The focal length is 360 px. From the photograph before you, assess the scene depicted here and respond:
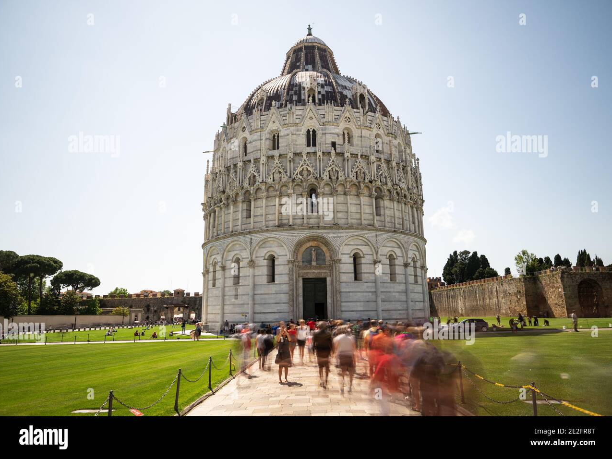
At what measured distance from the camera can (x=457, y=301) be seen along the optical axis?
2715 inches

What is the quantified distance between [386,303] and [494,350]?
52.3 ft

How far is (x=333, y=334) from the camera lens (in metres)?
14.8

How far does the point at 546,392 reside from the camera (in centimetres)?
1087

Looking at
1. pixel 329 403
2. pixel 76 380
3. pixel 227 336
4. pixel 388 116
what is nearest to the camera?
pixel 329 403

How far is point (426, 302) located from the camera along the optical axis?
131 feet

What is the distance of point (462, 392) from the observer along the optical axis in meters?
9.81

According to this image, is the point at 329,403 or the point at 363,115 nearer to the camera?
the point at 329,403

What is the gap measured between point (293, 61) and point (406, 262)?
112 feet

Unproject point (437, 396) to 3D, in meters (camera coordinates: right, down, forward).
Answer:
(2.72, 3.46, 7.53)

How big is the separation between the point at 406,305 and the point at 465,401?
27487 mm

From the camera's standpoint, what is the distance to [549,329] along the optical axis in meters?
31.4

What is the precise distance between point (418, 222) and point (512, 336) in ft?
57.3

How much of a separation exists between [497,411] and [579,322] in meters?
37.2

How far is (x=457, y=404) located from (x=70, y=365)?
19474mm

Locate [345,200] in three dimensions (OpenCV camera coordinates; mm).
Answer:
(4001, -2924, 36392)

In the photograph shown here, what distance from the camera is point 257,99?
42.6m

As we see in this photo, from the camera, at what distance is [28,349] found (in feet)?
93.4

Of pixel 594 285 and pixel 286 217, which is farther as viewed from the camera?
pixel 594 285

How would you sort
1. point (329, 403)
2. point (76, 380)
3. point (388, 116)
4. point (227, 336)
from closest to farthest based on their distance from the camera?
point (329, 403)
point (76, 380)
point (227, 336)
point (388, 116)

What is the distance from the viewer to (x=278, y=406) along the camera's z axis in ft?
32.8

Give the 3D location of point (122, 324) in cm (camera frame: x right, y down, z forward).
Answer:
(-3329, 1715, 6587)
